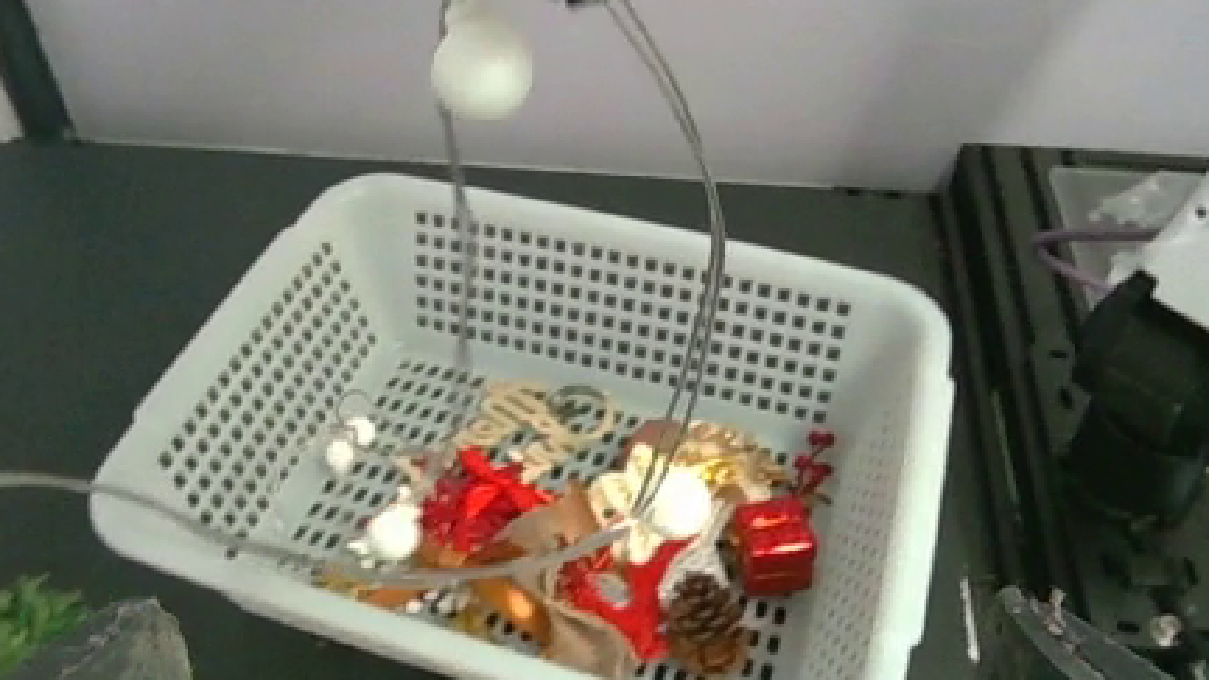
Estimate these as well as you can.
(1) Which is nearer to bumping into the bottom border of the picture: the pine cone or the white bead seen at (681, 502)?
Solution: the pine cone
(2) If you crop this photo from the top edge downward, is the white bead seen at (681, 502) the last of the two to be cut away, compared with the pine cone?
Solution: no
